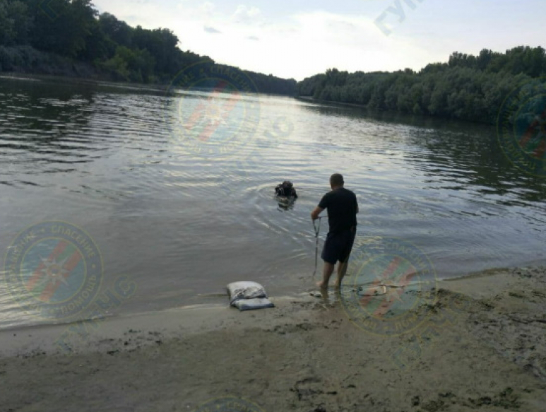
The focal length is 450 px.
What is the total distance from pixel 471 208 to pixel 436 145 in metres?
25.6

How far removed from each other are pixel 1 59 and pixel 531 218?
295 ft

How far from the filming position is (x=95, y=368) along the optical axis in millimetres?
5413

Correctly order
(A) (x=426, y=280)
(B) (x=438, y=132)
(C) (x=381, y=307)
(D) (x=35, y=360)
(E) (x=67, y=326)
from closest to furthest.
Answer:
(D) (x=35, y=360) → (E) (x=67, y=326) → (C) (x=381, y=307) → (A) (x=426, y=280) → (B) (x=438, y=132)

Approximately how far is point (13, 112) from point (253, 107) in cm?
5027

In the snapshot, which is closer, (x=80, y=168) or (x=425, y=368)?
(x=425, y=368)

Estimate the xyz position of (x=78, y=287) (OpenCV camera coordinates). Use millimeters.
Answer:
(-3433, 1436, 7828)

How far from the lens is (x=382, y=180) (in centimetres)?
2117

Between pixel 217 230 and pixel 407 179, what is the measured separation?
13.4 m

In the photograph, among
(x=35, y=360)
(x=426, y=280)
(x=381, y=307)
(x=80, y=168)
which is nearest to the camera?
(x=35, y=360)

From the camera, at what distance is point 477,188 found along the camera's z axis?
21.3 m

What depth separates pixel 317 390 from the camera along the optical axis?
17.1 feet

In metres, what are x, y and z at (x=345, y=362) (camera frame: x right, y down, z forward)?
(0.96, 2.08, 5.91)

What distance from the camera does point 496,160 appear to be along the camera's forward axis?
33428 mm

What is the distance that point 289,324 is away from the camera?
701 cm

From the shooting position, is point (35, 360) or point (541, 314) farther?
point (541, 314)

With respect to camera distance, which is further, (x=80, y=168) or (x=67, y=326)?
(x=80, y=168)

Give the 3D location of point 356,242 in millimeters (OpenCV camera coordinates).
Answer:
(2212, 957, 11812)

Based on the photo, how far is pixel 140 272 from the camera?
28.5 ft

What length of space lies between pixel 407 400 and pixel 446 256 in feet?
23.2

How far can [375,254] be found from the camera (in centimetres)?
1106

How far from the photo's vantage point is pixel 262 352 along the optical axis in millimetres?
6077

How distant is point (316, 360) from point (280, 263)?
13.8 ft
